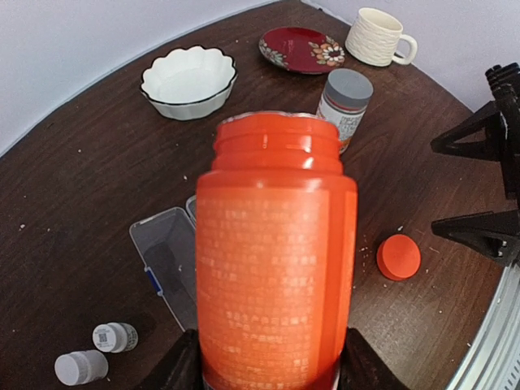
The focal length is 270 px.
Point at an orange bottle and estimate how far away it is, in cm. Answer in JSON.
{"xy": [277, 201], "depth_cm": 6.5}
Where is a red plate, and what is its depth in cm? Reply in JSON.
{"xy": [296, 49], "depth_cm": 44.7}
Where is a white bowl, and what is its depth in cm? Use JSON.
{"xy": [188, 83], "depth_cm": 38.6}
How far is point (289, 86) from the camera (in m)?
0.408
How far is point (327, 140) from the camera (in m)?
0.075
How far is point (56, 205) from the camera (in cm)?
29.4
